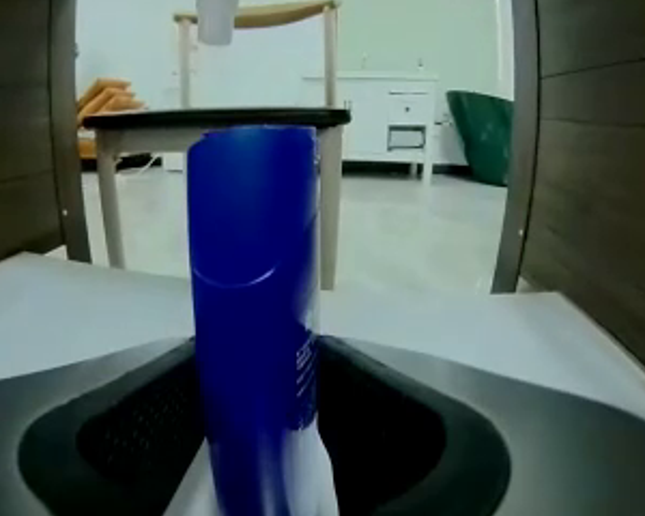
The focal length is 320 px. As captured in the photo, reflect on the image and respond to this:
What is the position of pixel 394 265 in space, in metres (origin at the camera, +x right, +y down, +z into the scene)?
(0.226, 0.026, 1.038)

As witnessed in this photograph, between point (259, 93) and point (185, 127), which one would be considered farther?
point (259, 93)

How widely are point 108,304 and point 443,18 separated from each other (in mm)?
3233

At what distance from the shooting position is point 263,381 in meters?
0.09

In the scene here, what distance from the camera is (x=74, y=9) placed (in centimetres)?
34.1

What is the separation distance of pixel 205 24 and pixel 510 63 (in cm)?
309.6

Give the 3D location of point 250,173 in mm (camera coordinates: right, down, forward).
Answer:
(-18, -21, 78)

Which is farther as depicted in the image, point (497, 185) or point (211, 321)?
point (497, 185)

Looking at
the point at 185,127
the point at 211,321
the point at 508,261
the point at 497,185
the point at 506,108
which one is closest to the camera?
the point at 211,321

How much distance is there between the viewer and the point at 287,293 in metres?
0.09

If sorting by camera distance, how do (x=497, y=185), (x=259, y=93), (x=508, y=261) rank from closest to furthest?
(x=508, y=261), (x=497, y=185), (x=259, y=93)

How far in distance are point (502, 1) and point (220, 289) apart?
11.471 ft

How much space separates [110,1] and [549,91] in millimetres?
3890

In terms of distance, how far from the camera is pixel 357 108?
2.17 meters

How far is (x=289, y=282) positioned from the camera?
89 millimetres

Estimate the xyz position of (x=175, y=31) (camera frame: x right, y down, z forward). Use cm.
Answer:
(-136.6, -212.1, 235.8)

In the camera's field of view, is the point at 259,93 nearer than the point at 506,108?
No

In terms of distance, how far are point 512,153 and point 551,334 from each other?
26.7cm

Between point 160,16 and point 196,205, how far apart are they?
11.511ft

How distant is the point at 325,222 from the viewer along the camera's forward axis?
1.471 ft

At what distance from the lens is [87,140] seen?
2176 millimetres

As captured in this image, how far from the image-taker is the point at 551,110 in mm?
337

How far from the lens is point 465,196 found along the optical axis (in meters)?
1.95
